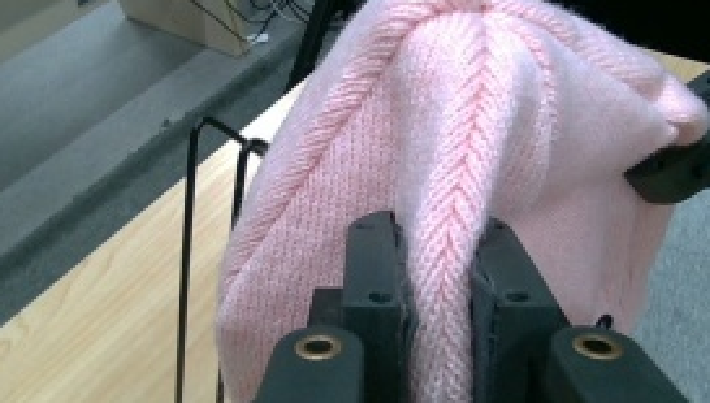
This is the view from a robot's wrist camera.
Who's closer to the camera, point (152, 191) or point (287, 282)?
Point (287, 282)
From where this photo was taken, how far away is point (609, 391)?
Roughly 2.4 inches
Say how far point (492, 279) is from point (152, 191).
Roughly 52.9 inches
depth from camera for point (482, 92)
Roughly 3.9 inches
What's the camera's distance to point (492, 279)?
Roughly 3.3 inches
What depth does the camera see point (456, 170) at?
Roughly 3.7 inches
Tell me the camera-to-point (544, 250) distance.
Roughly 5.5 inches
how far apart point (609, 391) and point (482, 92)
Roughly 2.2 inches
